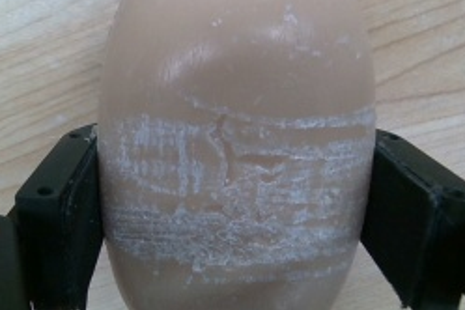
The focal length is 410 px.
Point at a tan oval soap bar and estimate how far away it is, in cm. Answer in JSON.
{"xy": [238, 105], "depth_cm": 6.3}
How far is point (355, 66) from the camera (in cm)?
6.8
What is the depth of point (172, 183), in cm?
6.7
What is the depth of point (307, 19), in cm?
6.3
